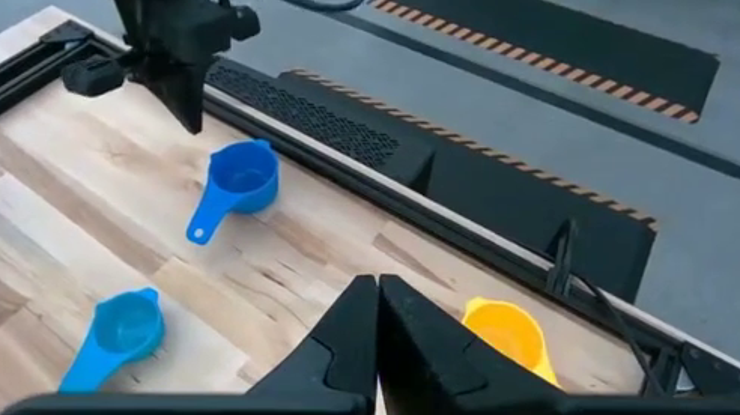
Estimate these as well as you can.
The distance separating the yellow cup at (504, 333) from the fingertips is 39.2 cm.
